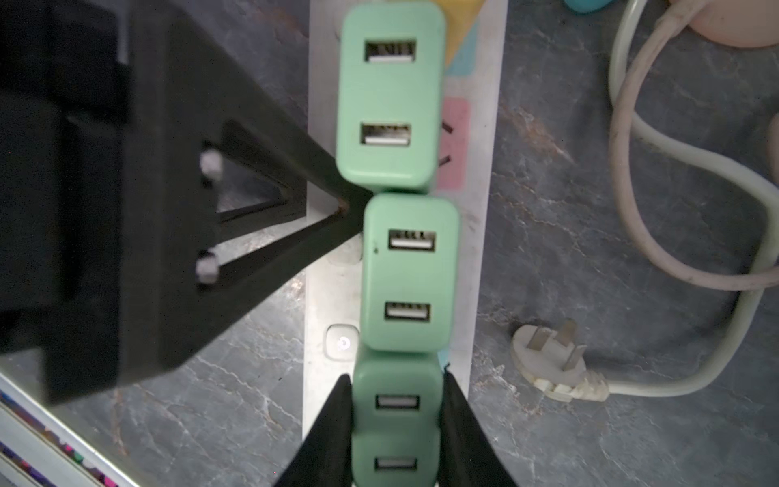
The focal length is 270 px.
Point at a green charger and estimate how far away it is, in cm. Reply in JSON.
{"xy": [393, 34], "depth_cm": 6.9}
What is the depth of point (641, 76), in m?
0.122
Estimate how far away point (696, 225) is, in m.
0.145
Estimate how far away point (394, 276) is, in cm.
7.5
